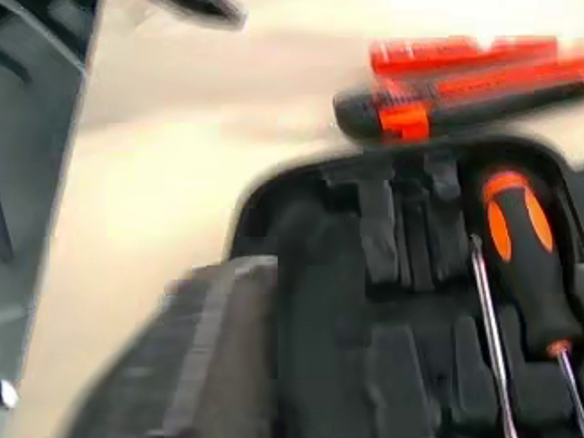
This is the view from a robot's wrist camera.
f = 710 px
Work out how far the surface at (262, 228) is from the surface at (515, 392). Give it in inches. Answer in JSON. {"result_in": 5.0}
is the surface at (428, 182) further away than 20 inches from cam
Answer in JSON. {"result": false}
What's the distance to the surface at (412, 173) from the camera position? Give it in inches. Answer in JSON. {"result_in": 12.1}
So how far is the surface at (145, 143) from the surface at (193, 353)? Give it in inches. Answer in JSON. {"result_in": 13.2}
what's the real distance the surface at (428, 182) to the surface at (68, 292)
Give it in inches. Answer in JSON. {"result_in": 6.7}
